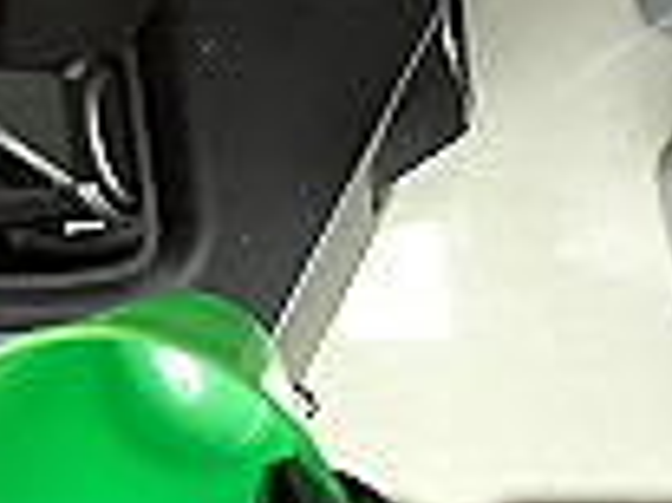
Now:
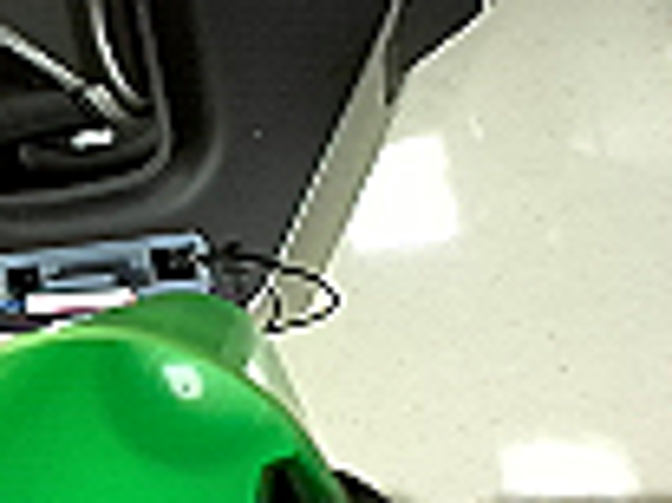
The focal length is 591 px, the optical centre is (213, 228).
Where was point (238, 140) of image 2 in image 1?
[225, 239]
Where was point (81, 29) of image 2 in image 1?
[76, 131]
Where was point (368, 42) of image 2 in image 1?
[355, 158]
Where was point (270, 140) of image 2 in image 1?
[257, 246]
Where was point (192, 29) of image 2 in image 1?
[187, 132]
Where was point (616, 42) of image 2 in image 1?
[598, 162]
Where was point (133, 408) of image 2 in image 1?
moved
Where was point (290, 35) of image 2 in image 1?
[280, 146]
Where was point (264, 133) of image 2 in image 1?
[251, 239]
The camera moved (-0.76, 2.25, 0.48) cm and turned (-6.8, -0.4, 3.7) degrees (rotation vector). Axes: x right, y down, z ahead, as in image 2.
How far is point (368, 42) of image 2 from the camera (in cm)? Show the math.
Same point in image 1: (355, 158)
Lens distortion: small
With the camera's turn undone = (355, 158) rotated by (6.8, 0.4, -3.7) degrees = (355, 76)
Disparity in y = 76 - 42 = 34 px
Pixels from centre = 76 - 228 = -152 px
Depth = (focal length × move down - pixels from centre × move ahead) / disparity = (591 × 2.25 - (-152) × 0.48) / 34 = (1329.75 - (-72.96)) / 34 = 1402.71 / 34 = 41.3 cm
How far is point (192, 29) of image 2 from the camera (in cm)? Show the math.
Same point in image 1: (187, 132)
Lens distortion: small
With the camera's turn undone = (187, 132) rotated by (6.8, 0.4, -3.7) degrees = (182, 60)
Disparity in y = 60 - 29 = 31 px
Pixels from centre = 60 - 228 = -168 px
Depth = (focal length × move down - pixels from centre × move ahead) / disparity = (591 × 2.25 - (-168) × 0.48) / 31 = (1329.75 - (-80.64)) / 31 = 1410.39 / 31 = 45.5 cm
